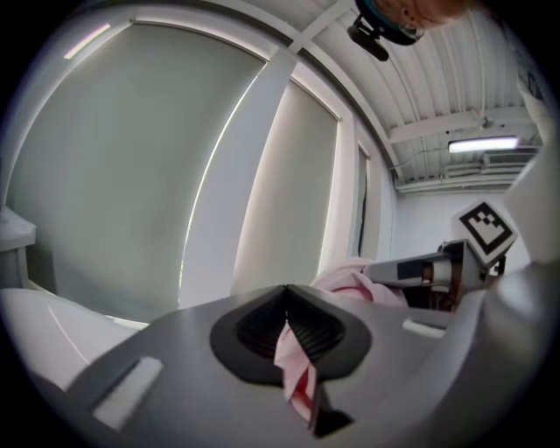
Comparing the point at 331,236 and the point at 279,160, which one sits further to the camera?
the point at 331,236

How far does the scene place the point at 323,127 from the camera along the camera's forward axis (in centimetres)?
108.4

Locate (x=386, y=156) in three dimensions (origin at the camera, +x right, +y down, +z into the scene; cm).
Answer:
(174.1, -110.7, 172.3)

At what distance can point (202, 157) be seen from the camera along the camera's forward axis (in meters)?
0.55

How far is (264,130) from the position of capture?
58.8cm

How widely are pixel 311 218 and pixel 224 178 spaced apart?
696mm

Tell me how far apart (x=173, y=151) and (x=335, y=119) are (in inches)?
62.28

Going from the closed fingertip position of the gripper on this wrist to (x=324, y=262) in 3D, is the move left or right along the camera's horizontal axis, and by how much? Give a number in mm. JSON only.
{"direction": "right", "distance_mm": 343}

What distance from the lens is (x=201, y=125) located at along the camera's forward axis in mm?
531

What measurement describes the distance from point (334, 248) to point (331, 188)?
537 mm

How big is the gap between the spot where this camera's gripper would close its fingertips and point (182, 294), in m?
0.53

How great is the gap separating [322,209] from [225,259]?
0.84 meters

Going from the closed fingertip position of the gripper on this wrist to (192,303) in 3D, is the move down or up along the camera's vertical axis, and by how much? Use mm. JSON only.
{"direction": "down", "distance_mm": 265}

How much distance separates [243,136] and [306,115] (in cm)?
79.0

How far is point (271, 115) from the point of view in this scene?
0.61 m

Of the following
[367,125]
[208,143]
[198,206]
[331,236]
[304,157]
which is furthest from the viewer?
[367,125]

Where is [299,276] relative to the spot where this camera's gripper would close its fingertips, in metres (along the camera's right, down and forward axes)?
(0.123, 0.354, 0.821)

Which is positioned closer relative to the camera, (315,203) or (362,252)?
(315,203)

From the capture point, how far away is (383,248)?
154.2 centimetres

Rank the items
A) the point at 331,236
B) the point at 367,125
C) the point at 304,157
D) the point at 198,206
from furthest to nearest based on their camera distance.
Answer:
the point at 367,125
the point at 331,236
the point at 304,157
the point at 198,206

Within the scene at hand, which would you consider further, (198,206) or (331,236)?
(331,236)

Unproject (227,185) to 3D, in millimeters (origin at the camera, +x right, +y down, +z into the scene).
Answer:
(-219, -148, 501)

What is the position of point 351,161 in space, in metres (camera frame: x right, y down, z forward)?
(0.625, -0.551, 1.049)

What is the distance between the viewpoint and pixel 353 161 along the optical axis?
1036 mm

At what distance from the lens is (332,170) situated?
3.756 ft

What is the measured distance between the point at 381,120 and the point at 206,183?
2.16m

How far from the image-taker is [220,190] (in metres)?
0.48
